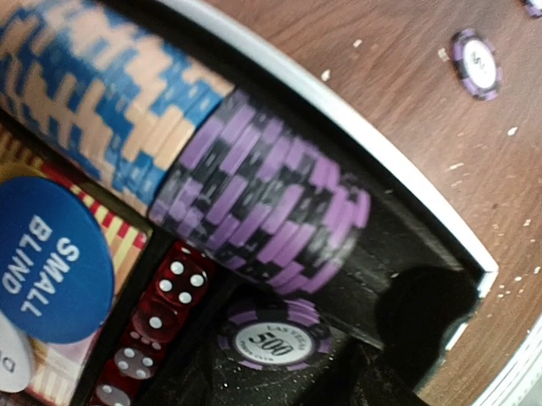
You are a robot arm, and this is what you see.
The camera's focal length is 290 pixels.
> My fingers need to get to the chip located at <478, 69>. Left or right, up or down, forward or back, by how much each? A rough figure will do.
10 centimetres to the right, 11 centimetres up, 7 centimetres forward
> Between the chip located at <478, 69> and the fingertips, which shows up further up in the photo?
the chip located at <478, 69>
